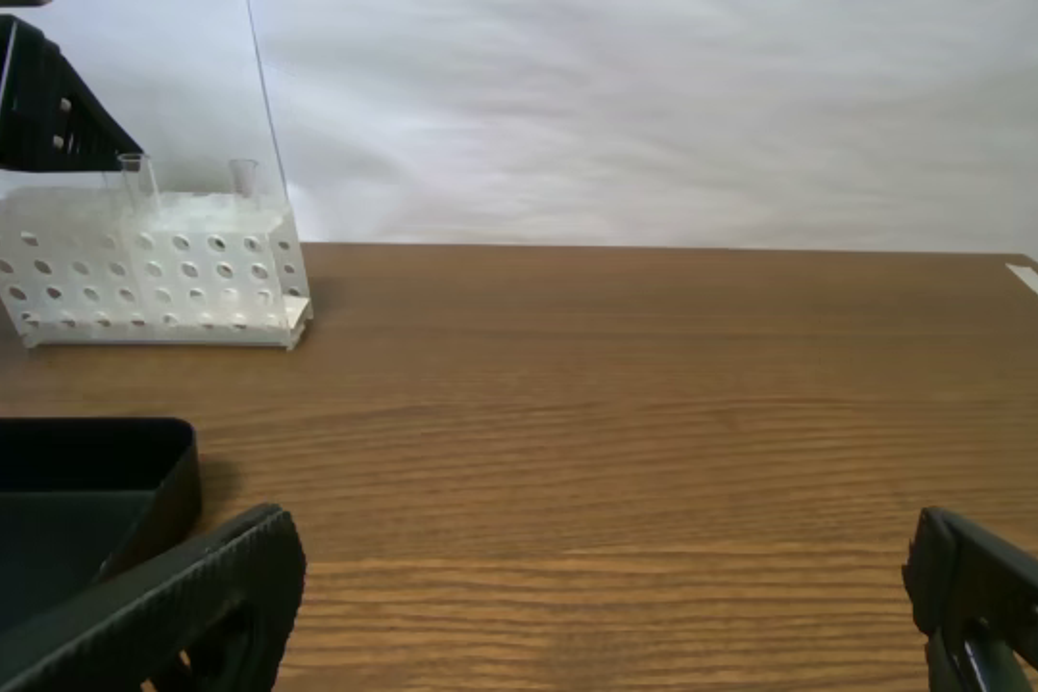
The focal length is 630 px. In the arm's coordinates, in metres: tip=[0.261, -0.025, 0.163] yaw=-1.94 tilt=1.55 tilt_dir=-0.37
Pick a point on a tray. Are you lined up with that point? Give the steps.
Tray: pixel (87, 479)
Where the gripper would land if lowered straight down: below the image
Offset right in the image ≈ -0.258 m
Offset up in the image ≈ 0.167 m
Image right, in the arm's axes = (cos(yaw), sin(yaw)) = (cos(-1.94), sin(-1.94)) = (-0.361, -0.933)
Image up, in the arm's axes = (-sin(yaw), cos(yaw)) = (0.933, -0.361)
Move = offset right × image right + offset up × image up = -0.258 × (-0.361, -0.933) + 0.167 × (0.933, -0.361) = (0.249, 0.180) m
Target = tip + move = (0.261, -0.025) + (0.249, 0.180) = (0.510, 0.155) m
Distance to move = √(0.249² + 0.180²) = 0.307 m
Lined up (within 0.02 m)? 0.307 ≥ 0.02, so no
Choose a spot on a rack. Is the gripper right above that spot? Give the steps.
Rack: pixel (156, 285)
Where the gripper would land if lowered straight down: below the image
Offset right in the image ≈ -0.300 m
Offset up in the image ≈ 0.307 m
Image right, in the arm's axes = (cos(yaw), sin(yaw)) = (cos(-1.94), sin(-1.94)) = (-0.361, -0.933)
Image up, in the arm's axes = (-sin(yaw), cos(yaw)) = (0.933, -0.361)
Move = offset right × image right + offset up × image up = -0.300 × (-0.361, -0.933) + 0.307 × (0.933, -0.361) = (0.395, 0.169) m
Target = tip + move = (0.261, -0.025) + (0.395, 0.169) = (0.656, 0.144) m
Distance to move = √(0.395² + 0.169²) = 0.430 m
Lined up (within 0.02 m)? 0.430 ≥ 0.02, so no
